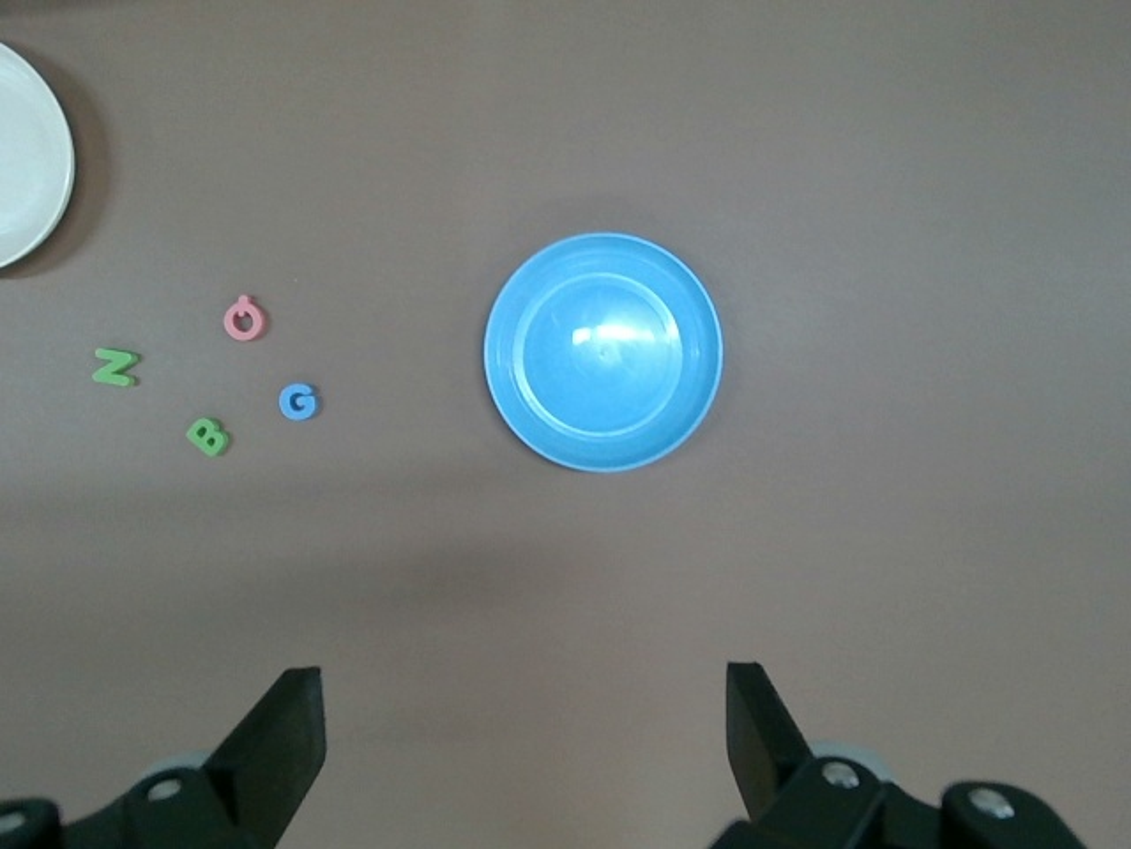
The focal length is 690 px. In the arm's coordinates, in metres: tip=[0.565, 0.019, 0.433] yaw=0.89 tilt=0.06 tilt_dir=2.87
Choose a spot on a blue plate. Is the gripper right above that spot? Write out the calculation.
Blue plate: pixel (603, 349)
Where the gripper would land: (565, 467)
Gap right in the image ≈ 0.034 m
Gap up in the image ≈ 0.101 m
Image right, in the arm's axes = (cos(yaw), sin(yaw)) = (cos(0.89), sin(0.89)) = (0.629, 0.777)
Image up, in the arm's axes = (-sin(yaw), cos(yaw)) = (-0.777, 0.629)
Move = gap right × image right + gap up × image up = 0.034 × (0.629, 0.777) + 0.101 × (-0.777, 0.629) = (-0.057, 0.090) m
Target = tip + move = (0.565, 0.019) + (-0.057, 0.090) = (0.508, 0.109) m
Length of the move = √((-0.057)² + 0.090²) = 0.107 m
Lined up (within 0.02 m)? 0.107 ≥ 0.02, so no
